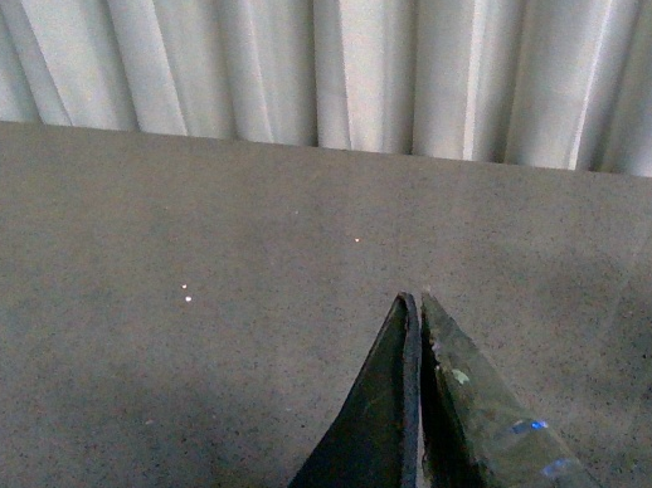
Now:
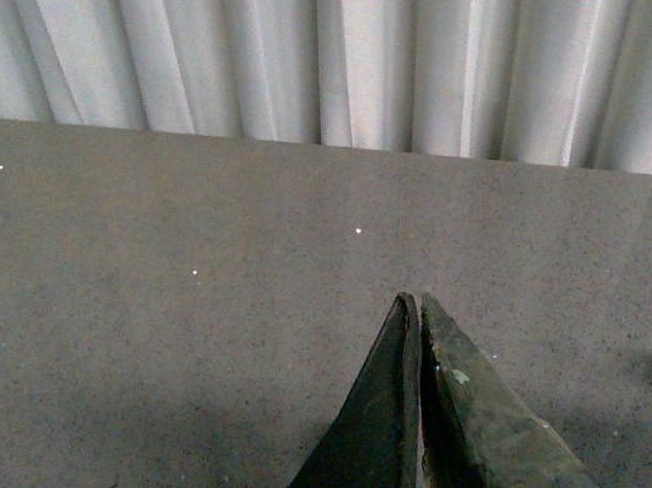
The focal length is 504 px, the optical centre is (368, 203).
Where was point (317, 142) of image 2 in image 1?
[314, 145]
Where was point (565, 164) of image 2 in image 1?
[572, 167]
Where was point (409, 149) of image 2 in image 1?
[410, 151]
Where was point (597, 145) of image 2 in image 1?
[605, 147]
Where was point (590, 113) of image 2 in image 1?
[599, 115]
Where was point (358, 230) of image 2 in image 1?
[356, 240]
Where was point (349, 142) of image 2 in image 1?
[347, 145]
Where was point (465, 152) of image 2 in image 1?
[467, 155]
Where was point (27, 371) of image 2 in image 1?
[2, 397]
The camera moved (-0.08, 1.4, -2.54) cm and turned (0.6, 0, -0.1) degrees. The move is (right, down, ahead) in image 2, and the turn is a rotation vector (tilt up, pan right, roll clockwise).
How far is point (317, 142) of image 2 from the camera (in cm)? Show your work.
In image 1: (314, 145)
Lens distortion: small
Without the rotation = (314, 145) rotated by (-0.6, 0, 0.1) degrees = (314, 150)
Shift in y = 150 - 142 = 8 px, too small to triangulate
Depth ≈ 74.9 cm
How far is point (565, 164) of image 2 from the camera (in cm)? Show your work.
In image 1: (572, 167)
Lens distortion: small
Without the rotation = (572, 167) rotated by (-0.6, 0, 0.1) degrees = (572, 173)
Shift in y = 173 - 164 = 9 px, too small to triangulate
Depth ≈ 69.9 cm
